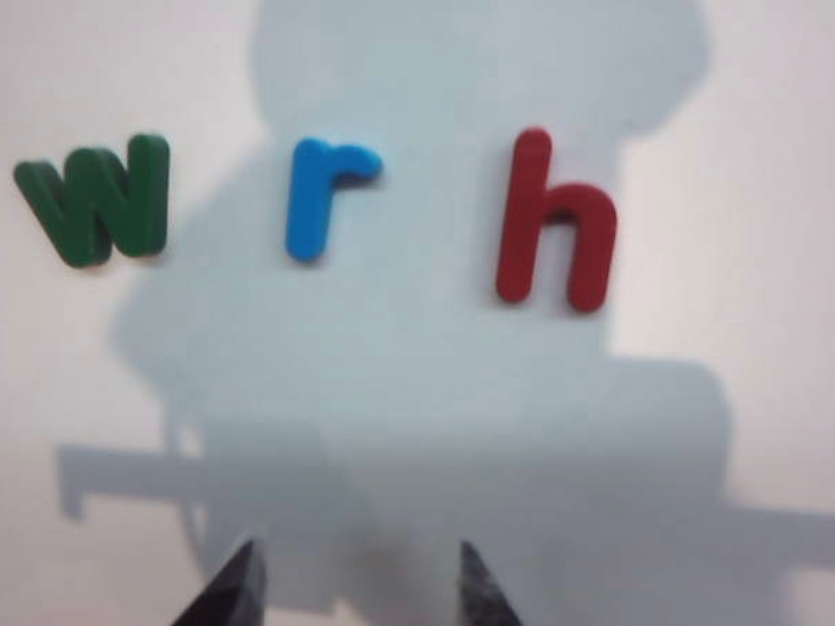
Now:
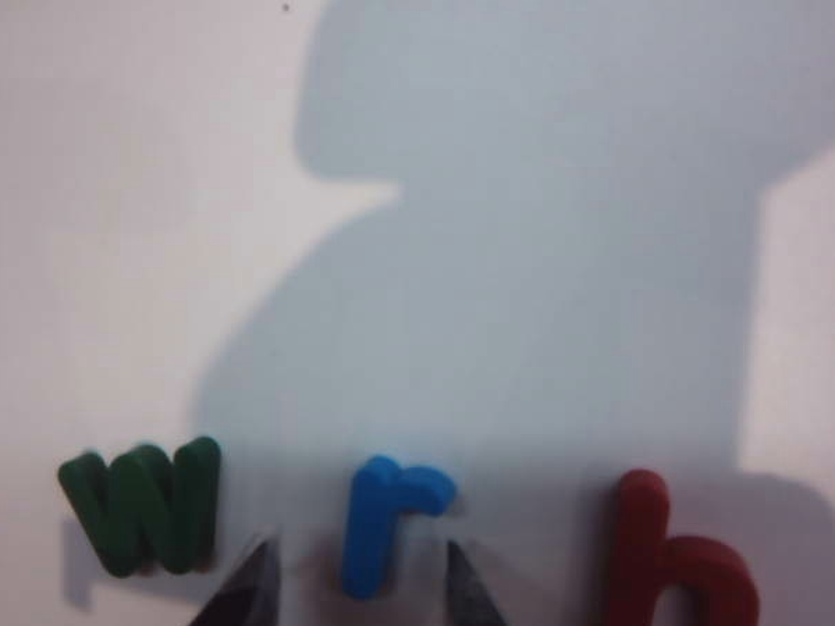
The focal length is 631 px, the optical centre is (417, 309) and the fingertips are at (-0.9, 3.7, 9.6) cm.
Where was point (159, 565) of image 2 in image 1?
[116, 250]
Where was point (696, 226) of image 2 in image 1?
out of view
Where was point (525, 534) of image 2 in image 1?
[440, 198]
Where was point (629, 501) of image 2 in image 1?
[522, 151]
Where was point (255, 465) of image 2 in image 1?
[202, 158]
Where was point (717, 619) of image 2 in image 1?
[589, 236]
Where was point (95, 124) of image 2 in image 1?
out of view
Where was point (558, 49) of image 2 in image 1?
out of view
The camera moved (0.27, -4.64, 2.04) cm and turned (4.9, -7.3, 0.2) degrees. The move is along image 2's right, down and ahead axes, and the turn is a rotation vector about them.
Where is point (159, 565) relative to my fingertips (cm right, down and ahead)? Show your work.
Same point in image 1: (116, 250)
Lens distortion: small
Corrected for the turn = (116, 250) rotated by (-4.9, 7.3, -0.2) degrees = (210, 307)
Disparity in y = 307 - 565 = -258 px
Pixels from centre = 307 - 309 = -2 px
Depth = (focal length * move down - pixels from centre * move ahead) / disparity = (631 * (-4.64) - (-2) * 2.04) / (-258) = (-2927.84 - (-4.08)) / (-258) = -2923.76 / (-258) = 11.3 cm
Right of the camera = (x - centre x) * depth / focal length = (159 - 417) * 11.3 / 631 = -4.6 cm
Down from the camera = (y - centre y) * depth / focal length = (565 - 309) * 11.3 / 631 = 4.6 cm
From the fingertips = (right, down, depth) - fingertips = (-4.6, 4.6, 11.3) - (-0.9, 3.7, 9.6) = (-3.7, 0.9, 1.7) cm
Between the fingers? maybe
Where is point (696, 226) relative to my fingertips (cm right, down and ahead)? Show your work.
Same point in image 1: out of view, so can't triangulate
Estimated depth ≈ 8.9 cm
Right of the camera = (x - centre x) * depth / focal length = (696 - 417) * 8.9 / 631 = 3.9 cm
Down from the camera = (y - centre y) * depth / focal length = (226 - 309) * 8.9 / 631 = -1.2 cm
From the fingertips = (right, down, depth) - fingertips = (3.9, -1.2, 8.9) - (-0.9, 3.7, 9.6) = (4.8, -4.9, -0.7) cm
Between the fingers? no
